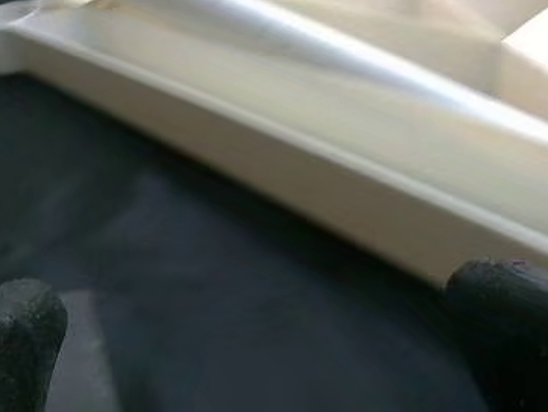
### Next, the distance between the surface at (x=41, y=406) and the surface at (x=43, y=63). Roughly is fine. Write numbers in words.
thirty-two centimetres

### The surface at (x=41, y=406) — depth? Roughly is fine. Write numbers in words.
nine centimetres

### Would the surface at (x=137, y=388) be farther from the viewpoint than the surface at (x=190, y=148)? Reply YES or NO.
NO

### I'd like to know the distance between the surface at (x=190, y=148) and the surface at (x=94, y=228). Roughly is fine. Write numbers in words.
six centimetres

### The surface at (x=208, y=269) is how far from the camera? Roughly is fine. Write numbers in words.
twenty-three centimetres

### Estimate the camera's range to the surface at (x=43, y=63). Roughly is fine. Write numbers in words.
thirty-six centimetres

### nearer the camera? the surface at (x=94, y=228) or the surface at (x=419, y=271)
the surface at (x=419, y=271)

